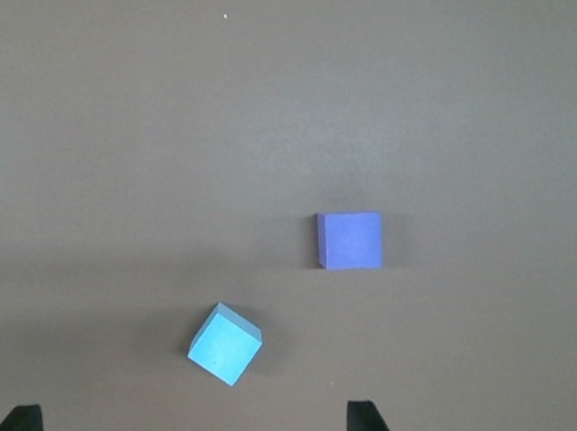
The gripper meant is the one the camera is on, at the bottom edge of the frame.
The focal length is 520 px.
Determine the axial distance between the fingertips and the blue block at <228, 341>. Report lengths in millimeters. 386 mm
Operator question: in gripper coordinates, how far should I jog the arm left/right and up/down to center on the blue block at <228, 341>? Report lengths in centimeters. 1.3 cm right; 11.3 cm down
